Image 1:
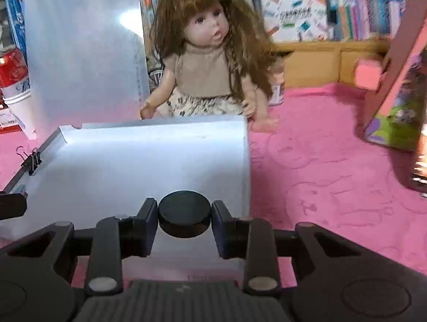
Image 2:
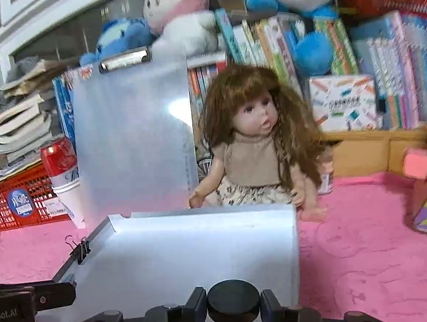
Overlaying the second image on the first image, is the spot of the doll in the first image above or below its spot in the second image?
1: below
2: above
2
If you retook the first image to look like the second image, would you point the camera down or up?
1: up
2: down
1
